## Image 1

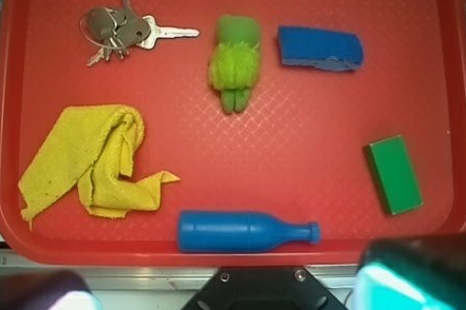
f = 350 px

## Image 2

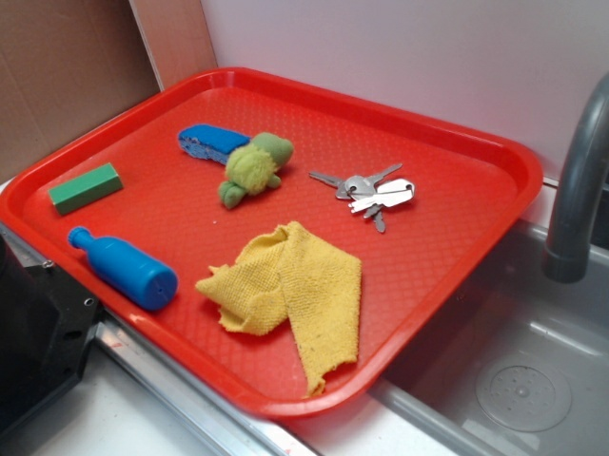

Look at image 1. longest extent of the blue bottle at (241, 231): 11 centimeters.
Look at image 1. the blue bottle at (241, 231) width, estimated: 3 centimeters.
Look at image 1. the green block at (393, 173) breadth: 4 centimeters.
